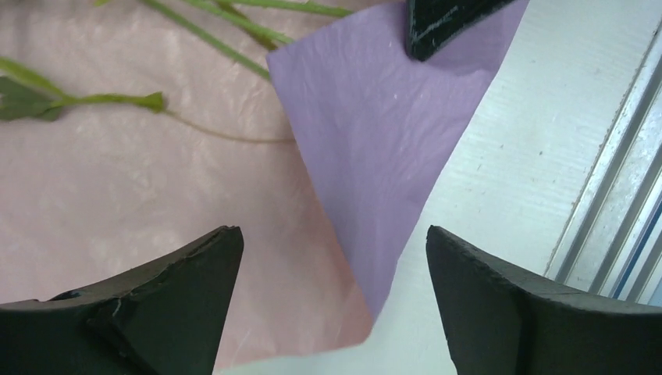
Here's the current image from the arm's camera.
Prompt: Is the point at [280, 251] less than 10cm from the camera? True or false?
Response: False

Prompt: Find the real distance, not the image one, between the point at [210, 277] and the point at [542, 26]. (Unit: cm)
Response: Approx. 26.4cm

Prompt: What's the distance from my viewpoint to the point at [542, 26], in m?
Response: Approx. 0.230m

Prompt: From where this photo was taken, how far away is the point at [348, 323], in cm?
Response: Approx. 27.0cm

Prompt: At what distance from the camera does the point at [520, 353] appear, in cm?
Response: Approx. 7.5cm

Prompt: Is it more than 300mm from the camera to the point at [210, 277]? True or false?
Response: False

